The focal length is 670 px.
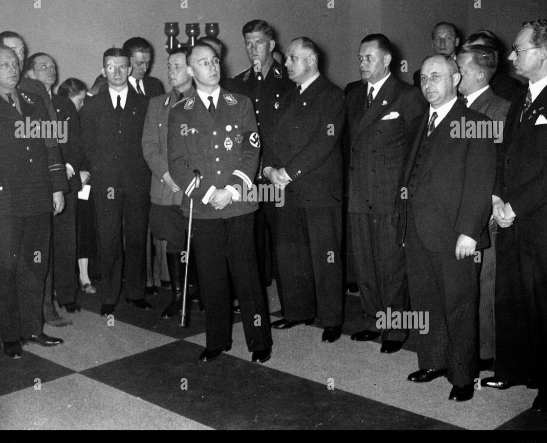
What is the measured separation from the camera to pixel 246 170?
3.45m

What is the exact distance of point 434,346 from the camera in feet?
10.5

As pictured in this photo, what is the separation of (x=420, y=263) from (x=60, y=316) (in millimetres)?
2435

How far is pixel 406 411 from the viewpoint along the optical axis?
288cm

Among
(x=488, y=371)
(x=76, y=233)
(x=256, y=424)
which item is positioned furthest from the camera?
(x=76, y=233)

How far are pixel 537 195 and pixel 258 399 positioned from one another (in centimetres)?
151

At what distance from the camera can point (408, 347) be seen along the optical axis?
12.5ft

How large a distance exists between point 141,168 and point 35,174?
86 cm

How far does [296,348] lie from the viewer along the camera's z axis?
148 inches

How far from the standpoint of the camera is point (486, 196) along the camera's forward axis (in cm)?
294

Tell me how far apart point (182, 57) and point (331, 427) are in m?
2.56

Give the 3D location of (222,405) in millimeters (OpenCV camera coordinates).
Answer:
(-228, 814, 2978)

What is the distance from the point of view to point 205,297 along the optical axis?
3531 millimetres

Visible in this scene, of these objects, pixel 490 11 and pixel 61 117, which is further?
pixel 490 11

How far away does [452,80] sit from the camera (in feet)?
10.1

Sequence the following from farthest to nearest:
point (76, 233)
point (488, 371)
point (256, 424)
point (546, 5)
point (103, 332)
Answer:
point (546, 5)
point (76, 233)
point (103, 332)
point (488, 371)
point (256, 424)

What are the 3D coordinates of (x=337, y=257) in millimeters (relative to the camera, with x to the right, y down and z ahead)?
(373, 212, 3925)

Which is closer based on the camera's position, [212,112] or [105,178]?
[212,112]

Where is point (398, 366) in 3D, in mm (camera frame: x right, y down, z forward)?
(641, 745, 3458)

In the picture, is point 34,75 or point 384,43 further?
point 34,75

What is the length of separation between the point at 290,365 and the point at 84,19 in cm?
395

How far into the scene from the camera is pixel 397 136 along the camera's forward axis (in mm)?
3715
